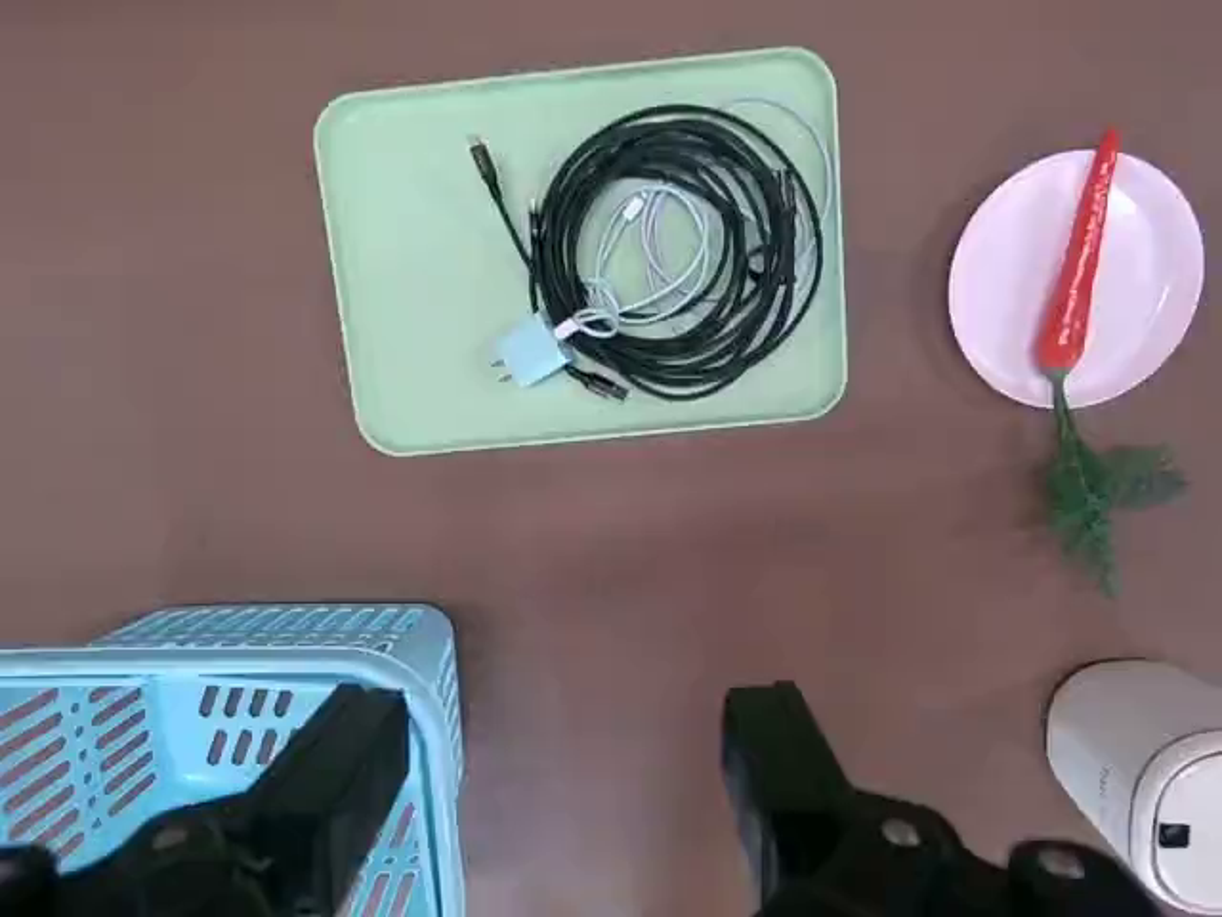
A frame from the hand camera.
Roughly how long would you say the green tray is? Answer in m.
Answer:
0.380 metres
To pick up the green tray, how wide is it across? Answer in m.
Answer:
0.267 metres
